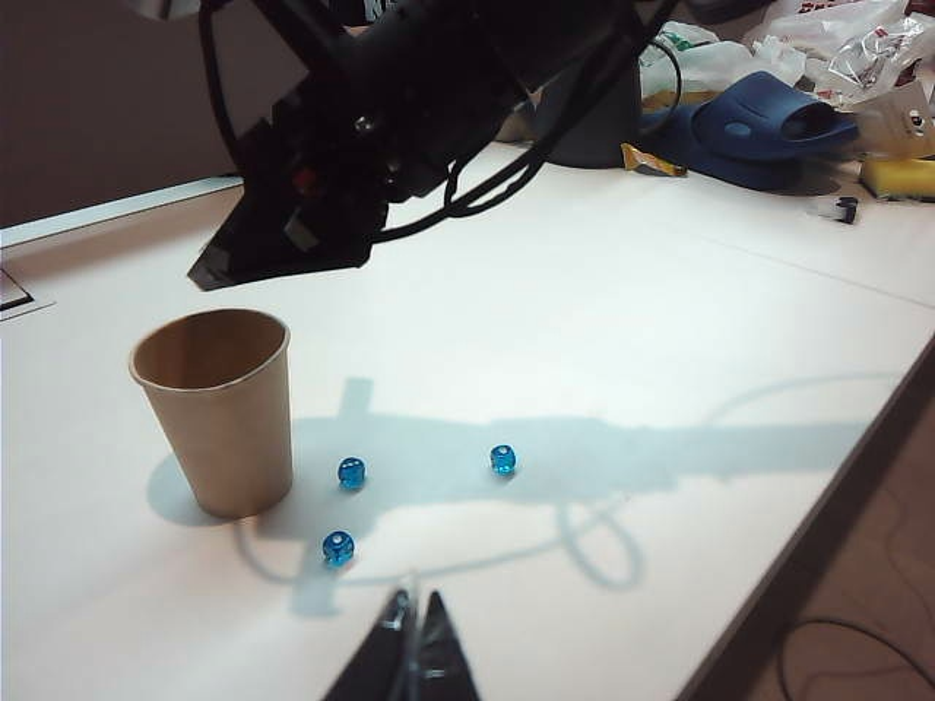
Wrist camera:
A ruler laid along the tan paper cup would read about 4.3 inches.
